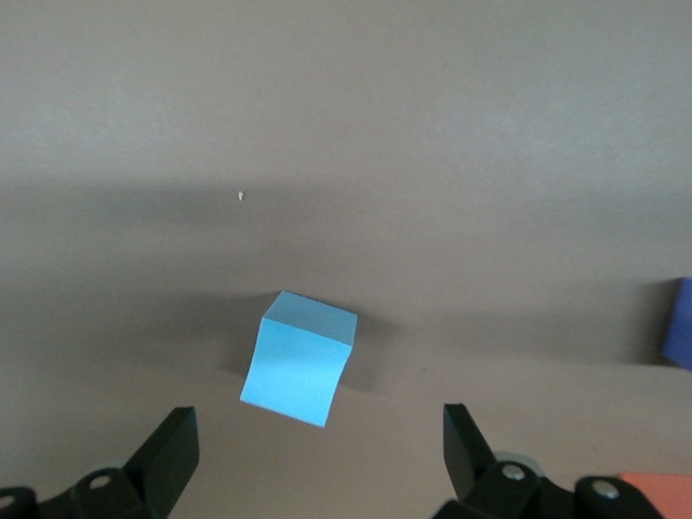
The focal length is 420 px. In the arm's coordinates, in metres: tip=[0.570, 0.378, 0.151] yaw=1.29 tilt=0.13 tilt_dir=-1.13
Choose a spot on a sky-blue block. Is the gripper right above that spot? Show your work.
Sky-blue block: pixel (306, 335)
Spot straight below the gripper: (352, 298)
Error right in the image ≈ -0.023 m
Error up in the image ≈ -0.003 m
Image right, in the arm's axes = (cos(yaw), sin(yaw)) = (cos(1.29), sin(1.29)) = (0.277, 0.961)
Image up, in the arm's axes = (-sin(yaw), cos(yaw)) = (-0.961, 0.277)
Move = error right × image right + error up × image up = -0.023 × (0.277, 0.961) + (-0.003) × (-0.961, 0.277) = (-0.003, -0.023) m
Target = tip + move = (0.570, 0.378) + (-0.003, -0.023) = (0.567, 0.355) m
Distance to move = √((-0.003)² + (-0.023)²) = 0.023 m
Lined up (within 0.02 m)? 0.023 ≥ 0.02, so no
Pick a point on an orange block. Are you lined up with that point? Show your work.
Orange block: pixel (668, 491)
Spot straight below the gripper: (352, 298)
Error right in the image ≈ 0.246 m
Error up in the image ≈ -0.153 m
Image right, in the arm's axes = (cos(yaw), sin(yaw)) = (cos(1.29), sin(1.29)) = (0.277, 0.961)
Image up, in the arm's axes = (-sin(yaw), cos(yaw)) = (-0.961, 0.277)
Move = error right × image right + error up × image up = 0.246 × (0.277, 0.961) + (-0.153) × (-0.961, 0.277) = (0.215, 0.194) m
Target = tip + move = (0.570, 0.378) + (0.215, 0.194) = (0.785, 0.572) m
Distance to move = √(0.215² + 0.194²) = 0.290 m
Lined up (within 0.02 m)? 0.290 ≥ 0.02, so no
